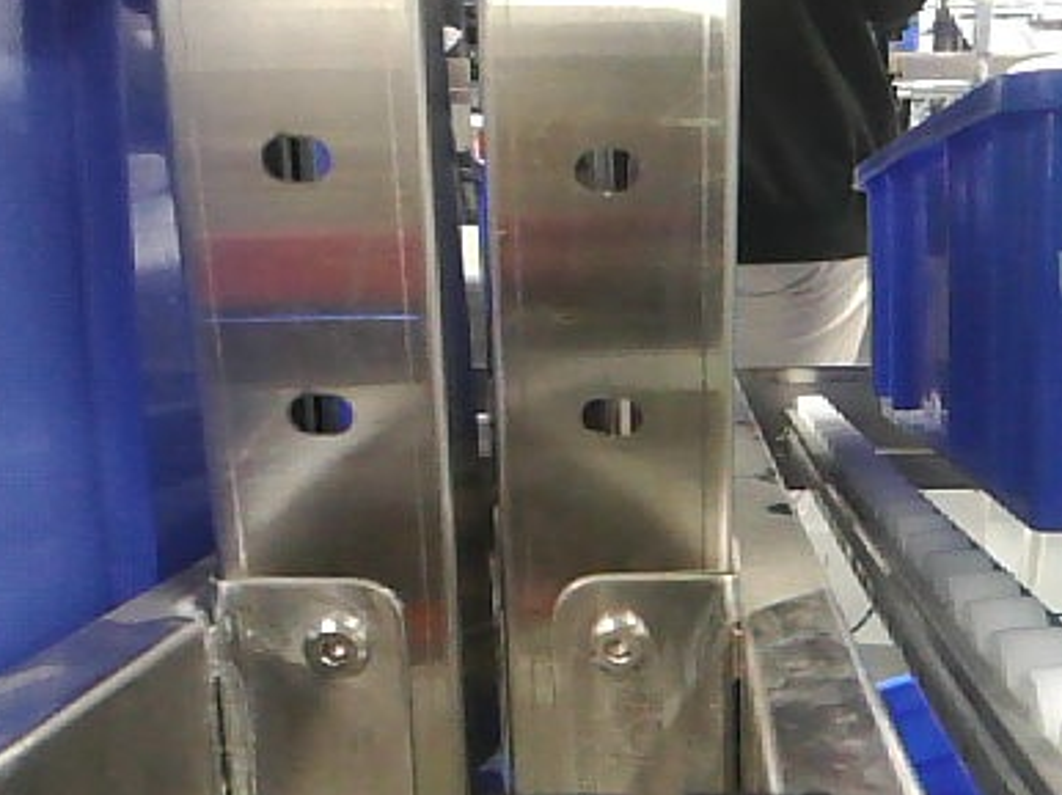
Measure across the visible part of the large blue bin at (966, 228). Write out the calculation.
Physical size ≈ 16.3 cm
Endpoints: (964, 465), (968, 93)
Apparent size = √((968 - 964)² + (465 - 93)²) = 372 px
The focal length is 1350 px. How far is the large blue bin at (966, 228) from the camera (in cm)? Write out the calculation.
Distance = focal length × physical size / apparent size = 1350 × 16.3 / 372 = 59.2 cm
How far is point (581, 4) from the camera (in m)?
0.246
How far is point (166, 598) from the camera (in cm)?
29.4
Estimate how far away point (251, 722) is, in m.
0.289
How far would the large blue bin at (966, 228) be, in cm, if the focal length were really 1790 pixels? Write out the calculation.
Distance = focal length × physical size / apparent size = 1790 × 16.3 / 372 = 78.4 cm
